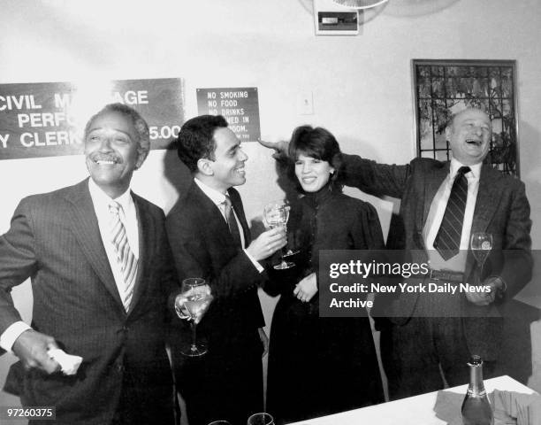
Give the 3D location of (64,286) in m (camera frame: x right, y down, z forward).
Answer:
(-0.67, 0.24, 1.35)

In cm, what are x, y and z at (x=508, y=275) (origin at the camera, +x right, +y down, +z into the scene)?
(102, 27, 177)

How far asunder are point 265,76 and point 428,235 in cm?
93

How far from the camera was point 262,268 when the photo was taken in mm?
1518

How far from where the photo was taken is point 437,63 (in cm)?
179

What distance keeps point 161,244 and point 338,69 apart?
3.25ft

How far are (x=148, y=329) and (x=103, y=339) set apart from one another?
0.15 metres

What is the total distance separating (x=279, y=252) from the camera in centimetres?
157

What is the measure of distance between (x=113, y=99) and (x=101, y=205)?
14.7 inches

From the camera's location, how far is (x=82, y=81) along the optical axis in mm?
1418

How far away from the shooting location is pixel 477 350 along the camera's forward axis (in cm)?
175

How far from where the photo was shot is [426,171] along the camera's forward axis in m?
1.76

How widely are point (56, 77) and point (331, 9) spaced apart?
1.06 m

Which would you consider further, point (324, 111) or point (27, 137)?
point (324, 111)

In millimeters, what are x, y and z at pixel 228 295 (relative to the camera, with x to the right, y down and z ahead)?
(-158, 310, 1552)

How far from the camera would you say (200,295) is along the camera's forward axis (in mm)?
1438

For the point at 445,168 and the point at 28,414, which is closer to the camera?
the point at 28,414

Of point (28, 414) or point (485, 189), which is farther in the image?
point (485, 189)

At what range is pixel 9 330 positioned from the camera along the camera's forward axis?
1308 mm

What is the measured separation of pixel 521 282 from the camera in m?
1.81

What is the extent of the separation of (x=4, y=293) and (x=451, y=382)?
5.72ft
